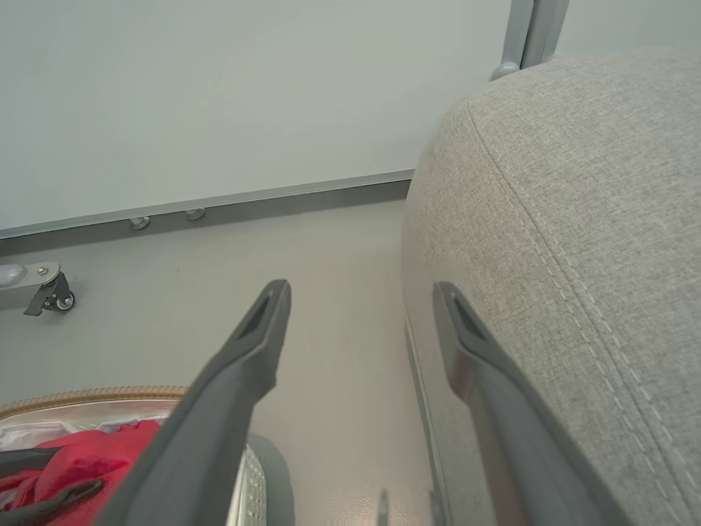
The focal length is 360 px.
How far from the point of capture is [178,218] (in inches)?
27.92

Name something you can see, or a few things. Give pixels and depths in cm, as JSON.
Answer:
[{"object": "pale wall", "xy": [173, 88], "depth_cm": 47.3}, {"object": "castered metal leg", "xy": [50, 292], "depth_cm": 54.0}]

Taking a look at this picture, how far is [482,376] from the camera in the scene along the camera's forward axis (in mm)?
75

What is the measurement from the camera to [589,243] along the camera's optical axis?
15.1 cm

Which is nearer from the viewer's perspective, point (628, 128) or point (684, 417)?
point (684, 417)

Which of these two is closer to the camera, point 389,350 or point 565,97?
point 565,97

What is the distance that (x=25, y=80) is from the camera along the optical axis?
17.37 inches

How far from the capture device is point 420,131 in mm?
558

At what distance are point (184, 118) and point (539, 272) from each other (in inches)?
20.38

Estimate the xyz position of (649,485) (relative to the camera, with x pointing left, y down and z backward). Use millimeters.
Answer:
(-92, 69, -106)

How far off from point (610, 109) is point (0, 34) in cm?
63.1

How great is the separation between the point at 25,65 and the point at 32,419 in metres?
0.43

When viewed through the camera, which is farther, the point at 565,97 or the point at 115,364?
the point at 115,364

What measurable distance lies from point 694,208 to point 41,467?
17.57 inches

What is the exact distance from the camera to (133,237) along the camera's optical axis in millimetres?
683

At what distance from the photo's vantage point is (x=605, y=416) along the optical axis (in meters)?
0.12

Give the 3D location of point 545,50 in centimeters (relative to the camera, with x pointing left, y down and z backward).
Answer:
(-26.7, -29.1, -47.9)

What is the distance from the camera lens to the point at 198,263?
0.62 meters
